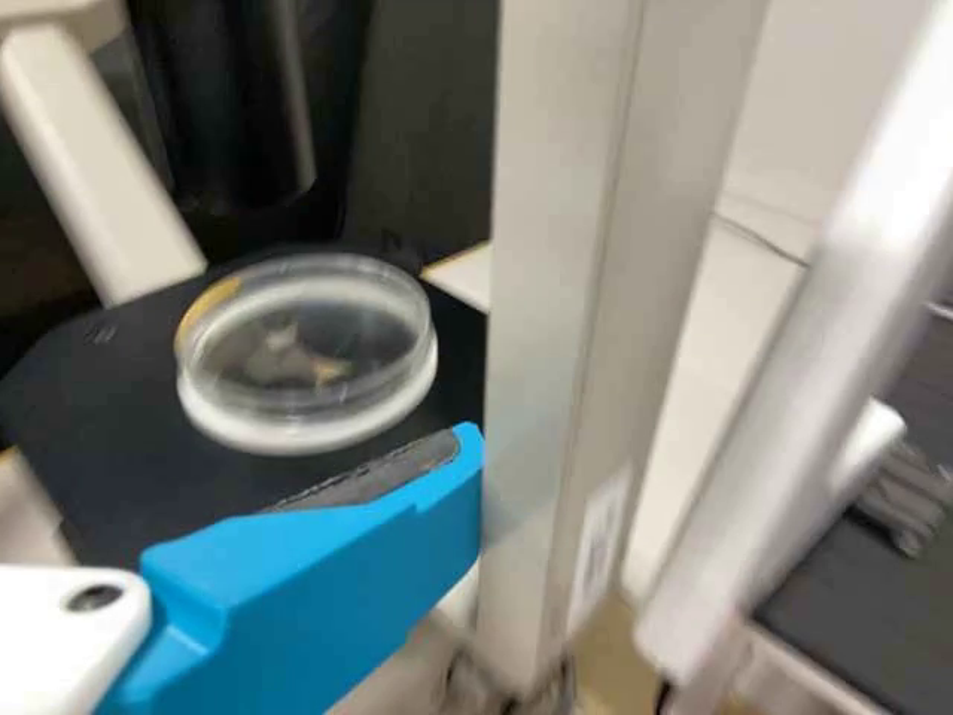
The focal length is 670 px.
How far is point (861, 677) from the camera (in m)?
0.190
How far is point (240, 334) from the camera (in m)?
0.252
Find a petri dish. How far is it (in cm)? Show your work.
Location: (306, 388)
Edge pixels: (179, 364), (435, 344)
Size in the image = sqrt((435 - 179)^2 + (364 - 344)^2) = 257 px
Real size ≈ 9.0 cm
Depth = focal length * real size / size in the image = 670 * 9.0 / 257 = 23.5 cm
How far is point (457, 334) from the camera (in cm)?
27.2
